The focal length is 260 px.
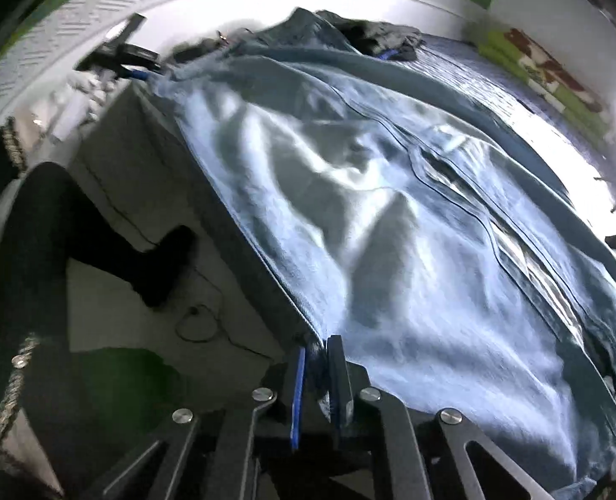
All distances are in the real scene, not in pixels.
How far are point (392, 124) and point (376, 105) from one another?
57mm

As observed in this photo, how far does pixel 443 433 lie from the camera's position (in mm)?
48

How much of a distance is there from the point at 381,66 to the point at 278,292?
416 millimetres

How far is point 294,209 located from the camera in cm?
20.4

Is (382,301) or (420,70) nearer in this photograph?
(382,301)

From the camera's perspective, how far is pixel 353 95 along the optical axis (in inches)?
12.28

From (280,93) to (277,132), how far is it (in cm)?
10.1

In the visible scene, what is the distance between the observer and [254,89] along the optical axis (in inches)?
12.71

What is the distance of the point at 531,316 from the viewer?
0.16 m

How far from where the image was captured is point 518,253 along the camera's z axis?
20.0 centimetres

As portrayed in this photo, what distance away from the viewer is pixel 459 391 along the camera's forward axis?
13.1 cm

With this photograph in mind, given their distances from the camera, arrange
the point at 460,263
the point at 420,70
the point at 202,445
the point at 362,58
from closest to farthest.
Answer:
1. the point at 202,445
2. the point at 460,263
3. the point at 362,58
4. the point at 420,70

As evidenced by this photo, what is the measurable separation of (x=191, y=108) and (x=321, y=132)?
0.610 ft

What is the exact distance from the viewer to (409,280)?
0.17 metres

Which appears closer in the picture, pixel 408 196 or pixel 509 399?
pixel 509 399

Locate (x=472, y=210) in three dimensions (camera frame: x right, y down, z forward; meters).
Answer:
(0.161, -0.043, 0.219)

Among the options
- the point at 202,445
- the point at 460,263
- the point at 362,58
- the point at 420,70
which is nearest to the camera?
the point at 202,445

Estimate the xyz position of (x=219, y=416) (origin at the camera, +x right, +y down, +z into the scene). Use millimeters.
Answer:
(-27, 48, 62)

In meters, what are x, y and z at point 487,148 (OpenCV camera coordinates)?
(0.254, -0.154, 0.292)

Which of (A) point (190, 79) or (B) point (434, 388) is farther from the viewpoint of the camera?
(A) point (190, 79)

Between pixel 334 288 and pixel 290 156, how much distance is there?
13.8 cm

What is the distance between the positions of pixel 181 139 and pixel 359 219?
0.22 meters

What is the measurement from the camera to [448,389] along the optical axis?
13.3 centimetres
